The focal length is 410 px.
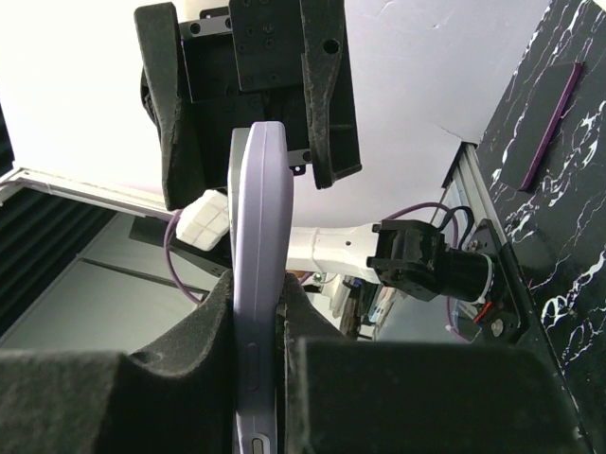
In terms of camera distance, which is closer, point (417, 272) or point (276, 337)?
point (276, 337)

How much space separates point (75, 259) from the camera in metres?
3.268

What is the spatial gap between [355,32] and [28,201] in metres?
2.929

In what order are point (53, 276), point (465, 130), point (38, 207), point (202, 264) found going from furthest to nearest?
point (53, 276), point (38, 207), point (465, 130), point (202, 264)

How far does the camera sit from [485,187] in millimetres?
619

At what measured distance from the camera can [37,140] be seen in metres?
0.887

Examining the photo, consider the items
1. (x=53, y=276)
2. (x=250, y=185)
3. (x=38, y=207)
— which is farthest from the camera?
(x=53, y=276)

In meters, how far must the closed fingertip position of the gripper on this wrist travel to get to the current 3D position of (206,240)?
0.401

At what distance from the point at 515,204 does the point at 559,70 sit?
0.526ft

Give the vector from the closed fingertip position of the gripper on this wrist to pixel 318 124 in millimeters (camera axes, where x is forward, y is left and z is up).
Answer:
(23, -22, 62)

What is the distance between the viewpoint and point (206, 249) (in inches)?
21.66

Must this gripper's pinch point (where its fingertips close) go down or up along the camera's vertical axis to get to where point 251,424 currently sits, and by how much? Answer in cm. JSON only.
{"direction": "down", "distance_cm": 3.3}

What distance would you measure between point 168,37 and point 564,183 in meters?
0.399

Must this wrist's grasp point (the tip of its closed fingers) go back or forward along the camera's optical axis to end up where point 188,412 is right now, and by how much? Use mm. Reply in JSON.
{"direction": "back", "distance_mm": 95}

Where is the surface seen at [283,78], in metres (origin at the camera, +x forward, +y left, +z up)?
(0.225, 0.011, 0.082)

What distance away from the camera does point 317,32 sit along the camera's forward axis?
7.86 inches

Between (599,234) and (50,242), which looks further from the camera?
(50,242)

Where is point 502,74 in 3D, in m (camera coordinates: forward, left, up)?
(0.659, -0.312, 0.240)

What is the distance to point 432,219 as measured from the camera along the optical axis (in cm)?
84.0

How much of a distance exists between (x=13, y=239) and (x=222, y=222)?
9.254 ft

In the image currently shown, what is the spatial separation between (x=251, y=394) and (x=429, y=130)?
2.305 ft

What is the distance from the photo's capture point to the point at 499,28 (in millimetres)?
624

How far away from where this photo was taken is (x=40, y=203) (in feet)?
9.429

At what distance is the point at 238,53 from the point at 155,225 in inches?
33.35

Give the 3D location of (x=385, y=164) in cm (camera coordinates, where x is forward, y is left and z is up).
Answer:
(78.4, -15.5, 11.9)

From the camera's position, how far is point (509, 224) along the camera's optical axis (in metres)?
0.514

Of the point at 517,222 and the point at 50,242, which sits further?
the point at 50,242
